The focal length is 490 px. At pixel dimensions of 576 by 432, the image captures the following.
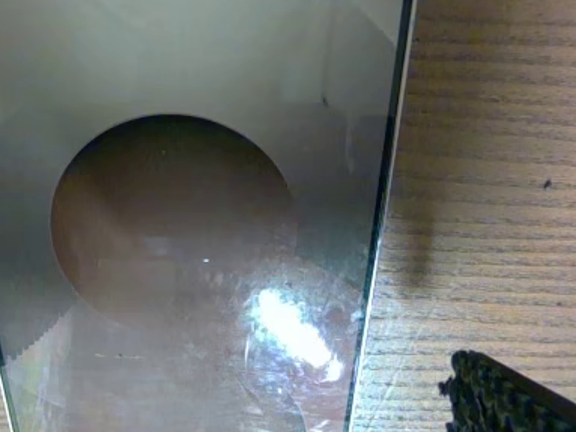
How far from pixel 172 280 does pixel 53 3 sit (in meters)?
0.054

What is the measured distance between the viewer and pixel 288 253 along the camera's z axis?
97mm

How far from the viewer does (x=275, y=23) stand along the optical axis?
7.9cm

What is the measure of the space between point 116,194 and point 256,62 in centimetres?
3.5

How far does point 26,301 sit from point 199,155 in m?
0.046

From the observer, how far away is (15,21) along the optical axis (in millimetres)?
72

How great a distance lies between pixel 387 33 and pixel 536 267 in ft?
0.217

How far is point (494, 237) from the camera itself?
0.112m

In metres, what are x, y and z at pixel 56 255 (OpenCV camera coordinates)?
(-0.045, 0.008, 0.090)

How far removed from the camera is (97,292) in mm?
95

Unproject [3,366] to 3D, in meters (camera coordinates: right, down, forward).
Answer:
(-0.060, 0.032, 0.097)

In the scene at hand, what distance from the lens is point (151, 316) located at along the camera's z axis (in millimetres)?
99

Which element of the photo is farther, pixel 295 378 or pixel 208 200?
pixel 295 378

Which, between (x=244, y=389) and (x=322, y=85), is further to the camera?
(x=244, y=389)

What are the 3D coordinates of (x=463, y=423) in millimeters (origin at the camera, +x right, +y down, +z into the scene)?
(32, 38, 95)

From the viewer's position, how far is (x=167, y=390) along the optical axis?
0.108 meters

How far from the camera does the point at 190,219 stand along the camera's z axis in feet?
0.301

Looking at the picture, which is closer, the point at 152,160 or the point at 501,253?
the point at 152,160

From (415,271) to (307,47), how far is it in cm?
5.6

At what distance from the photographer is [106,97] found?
0.260 feet

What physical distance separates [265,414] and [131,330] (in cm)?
3.8
